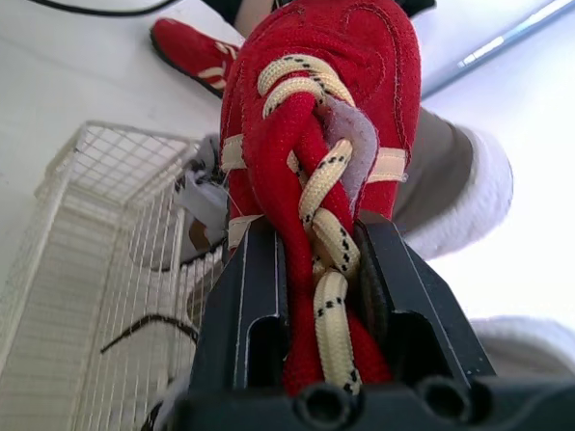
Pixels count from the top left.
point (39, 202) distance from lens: 312 mm
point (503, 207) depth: 246 mm
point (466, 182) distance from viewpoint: 236 mm
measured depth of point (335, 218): 72 mm
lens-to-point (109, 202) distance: 363 mm
